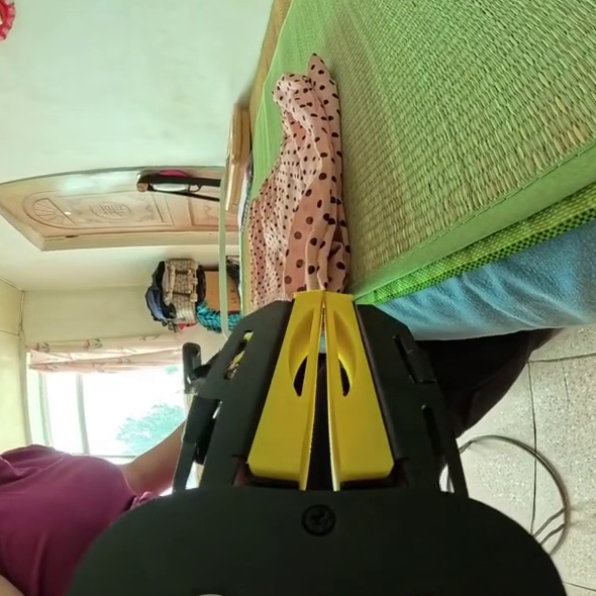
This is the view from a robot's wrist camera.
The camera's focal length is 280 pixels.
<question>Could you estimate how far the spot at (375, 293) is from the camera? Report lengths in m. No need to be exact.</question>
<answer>0.21 m</answer>
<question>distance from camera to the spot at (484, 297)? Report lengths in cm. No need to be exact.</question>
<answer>14 cm</answer>
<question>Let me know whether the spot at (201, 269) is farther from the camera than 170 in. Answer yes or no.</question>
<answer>no</answer>
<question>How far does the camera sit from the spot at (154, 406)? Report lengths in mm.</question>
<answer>3049 mm</answer>
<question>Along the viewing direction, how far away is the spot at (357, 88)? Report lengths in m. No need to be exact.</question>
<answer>0.23 m</answer>
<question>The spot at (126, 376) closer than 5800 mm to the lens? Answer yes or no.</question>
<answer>yes</answer>
